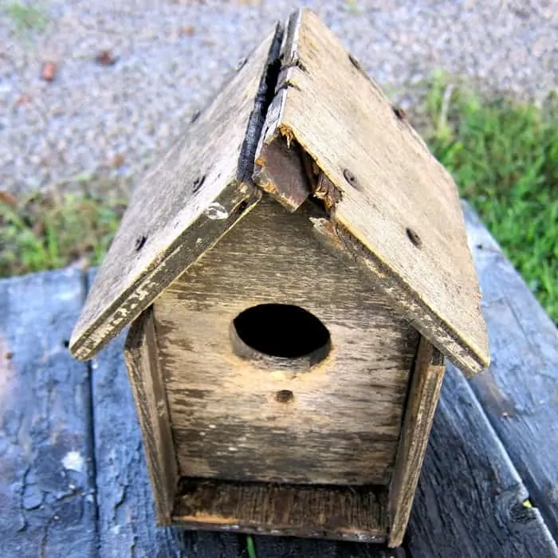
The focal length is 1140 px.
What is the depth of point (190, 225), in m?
0.406
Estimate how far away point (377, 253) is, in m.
0.405
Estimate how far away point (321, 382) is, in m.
0.491
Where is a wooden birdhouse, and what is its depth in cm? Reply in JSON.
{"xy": [290, 300], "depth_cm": 45.8}
